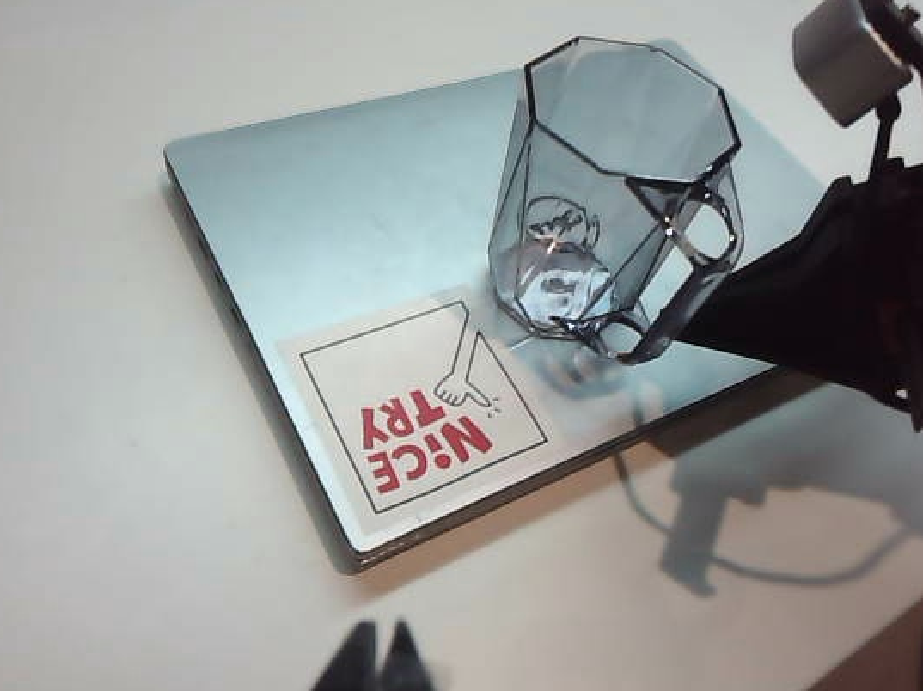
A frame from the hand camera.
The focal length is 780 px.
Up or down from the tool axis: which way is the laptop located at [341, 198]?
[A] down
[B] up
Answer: [A] down
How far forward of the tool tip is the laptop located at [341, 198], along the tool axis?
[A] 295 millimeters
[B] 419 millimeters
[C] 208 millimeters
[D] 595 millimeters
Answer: [A] 295 millimeters
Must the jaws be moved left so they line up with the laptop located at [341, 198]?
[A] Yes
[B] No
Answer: [A] Yes
